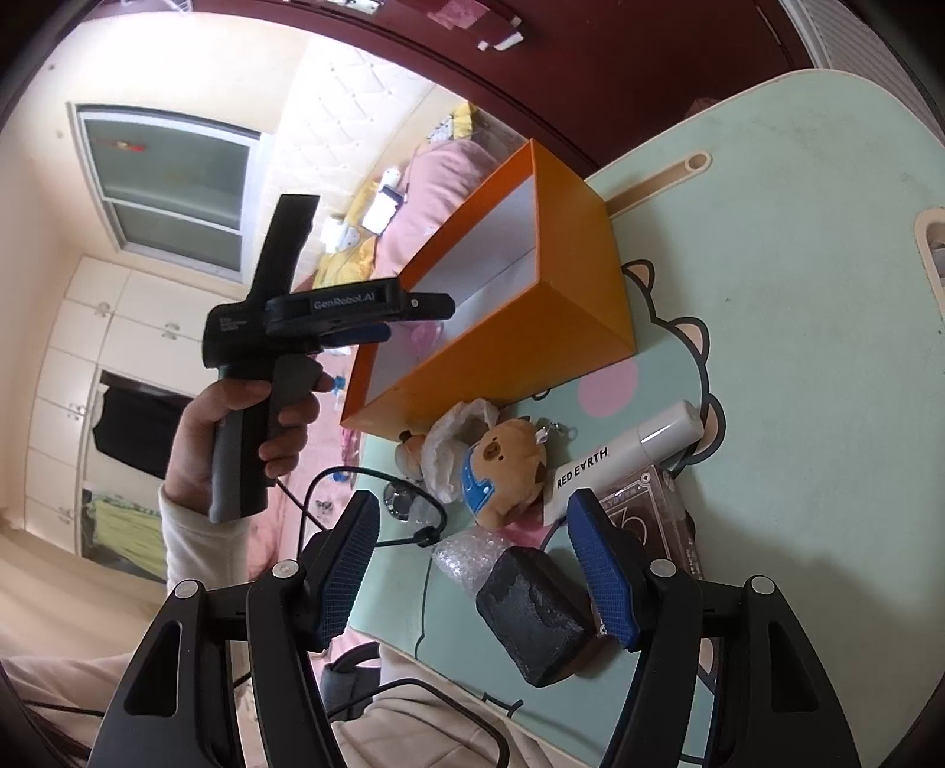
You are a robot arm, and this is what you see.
I'd like to know the width of the bear plush at (507, 468). (in centimeters) Roughly is fine.
=> 5 centimeters
In this picture, how far from the camera is the bear plush at (507, 468), in centimeters? Roughly is fine.
=> 17 centimeters
